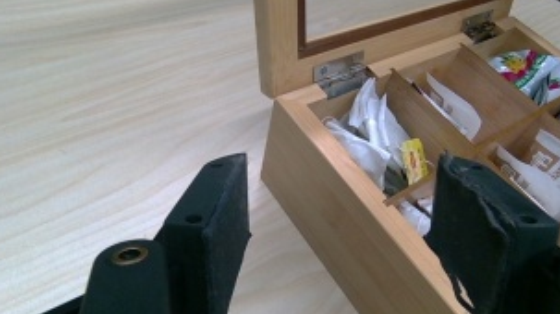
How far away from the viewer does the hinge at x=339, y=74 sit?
It's roughly 233 millimeters from the lens.
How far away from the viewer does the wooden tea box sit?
It's roughly 250 millimeters from the lens.
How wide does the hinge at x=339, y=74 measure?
Best guess: 19 millimeters.
